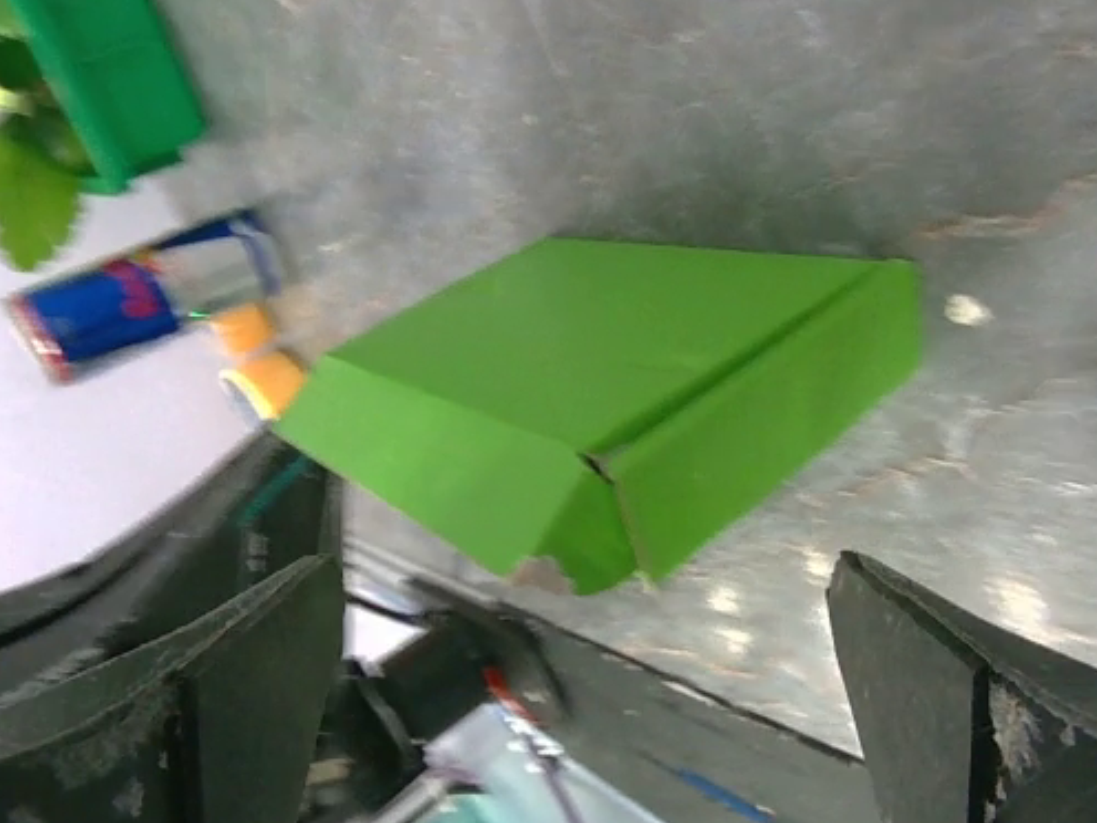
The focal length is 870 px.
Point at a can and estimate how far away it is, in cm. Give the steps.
Pixel: (136, 299)
Opposite edges: (28, 343), (270, 241)
Size in the image = √((270 − 28)² + (343 − 241)²) = 263 px
Physical size ≈ 13.0 cm
Distance from the camera = focal length × physical size ÷ size in the image = 870 × 13.0 ÷ 263 = 43.0 cm
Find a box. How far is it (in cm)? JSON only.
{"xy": [587, 405], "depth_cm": 15.1}
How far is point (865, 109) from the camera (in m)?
0.16
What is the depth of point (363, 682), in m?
0.50
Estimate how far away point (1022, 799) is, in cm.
8.5
